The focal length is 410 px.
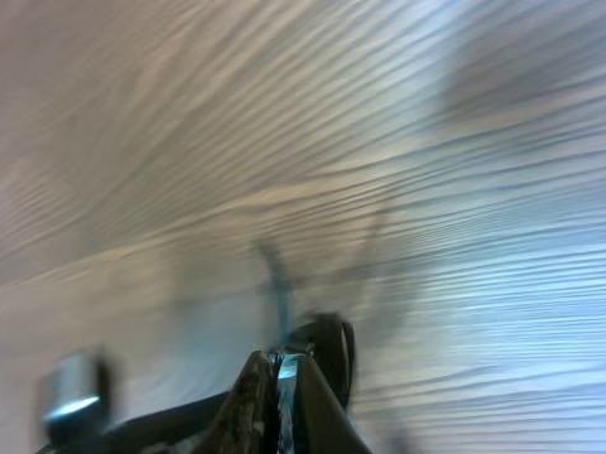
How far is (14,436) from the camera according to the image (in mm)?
716

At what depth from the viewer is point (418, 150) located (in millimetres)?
238

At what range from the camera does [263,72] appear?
0.847ft

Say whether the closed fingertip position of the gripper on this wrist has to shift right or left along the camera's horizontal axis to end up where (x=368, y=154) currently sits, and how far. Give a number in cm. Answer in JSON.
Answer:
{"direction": "right", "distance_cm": 4.2}

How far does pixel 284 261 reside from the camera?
0.316m

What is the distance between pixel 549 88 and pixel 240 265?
242 millimetres

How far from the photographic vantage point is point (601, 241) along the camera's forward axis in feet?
0.711

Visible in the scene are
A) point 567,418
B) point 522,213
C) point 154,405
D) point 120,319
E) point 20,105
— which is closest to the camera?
point 522,213

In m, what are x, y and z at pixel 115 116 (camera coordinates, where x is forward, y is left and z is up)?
(0.329, 0.154, 0.091)

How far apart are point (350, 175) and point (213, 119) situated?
10.7 cm

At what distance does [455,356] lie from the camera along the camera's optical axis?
28.6cm

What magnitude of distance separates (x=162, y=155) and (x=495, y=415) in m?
0.316

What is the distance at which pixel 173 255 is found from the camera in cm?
37.1

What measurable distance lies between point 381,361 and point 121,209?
266 mm

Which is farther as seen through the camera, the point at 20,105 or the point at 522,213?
the point at 20,105

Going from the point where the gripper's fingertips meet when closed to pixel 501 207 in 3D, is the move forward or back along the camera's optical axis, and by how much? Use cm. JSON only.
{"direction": "forward", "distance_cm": 13.6}

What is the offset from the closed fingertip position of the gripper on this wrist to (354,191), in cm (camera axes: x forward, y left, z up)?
(17.1, -3.6, 5.8)

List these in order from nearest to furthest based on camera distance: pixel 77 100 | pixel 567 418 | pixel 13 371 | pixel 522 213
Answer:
pixel 522 213, pixel 567 418, pixel 77 100, pixel 13 371

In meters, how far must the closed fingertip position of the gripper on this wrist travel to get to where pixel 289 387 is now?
0.017

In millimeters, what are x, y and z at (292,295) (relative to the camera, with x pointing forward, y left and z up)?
(328, 9, -55)

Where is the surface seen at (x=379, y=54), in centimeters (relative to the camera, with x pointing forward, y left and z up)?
(22.5, -4.2, 9.5)

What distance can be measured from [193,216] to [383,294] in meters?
0.165

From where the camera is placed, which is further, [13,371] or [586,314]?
[13,371]

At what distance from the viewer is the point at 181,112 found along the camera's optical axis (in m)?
0.299

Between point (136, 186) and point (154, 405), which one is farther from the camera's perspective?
point (154, 405)

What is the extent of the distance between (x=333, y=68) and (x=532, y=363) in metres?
0.222

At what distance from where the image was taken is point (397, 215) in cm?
26.0
